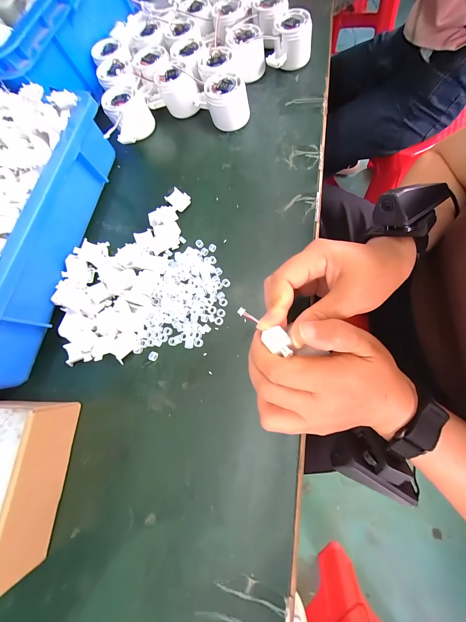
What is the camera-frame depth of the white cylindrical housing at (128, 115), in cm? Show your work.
Opposite edges: (115, 86), (141, 140)
Real span parallel to the image plane ≈ 9.1 cm
Apparent span = √((141 − 115)² + (140 − 86)²) = 60 px
Focal length ≈ 240 px
Depth = focal length × real span / apparent span = 240 × 9.1 / 60 = 36.4 cm
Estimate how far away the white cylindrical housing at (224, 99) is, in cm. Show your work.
Opposite edges: (227, 73), (227, 132)
Real span parallel to the image plane ≈ 8.7 cm
Apparent span = 132 − 73 = 59 px
Depth = focal length × real span / apparent span = 240 × 8.7 / 59 = 35.4 cm
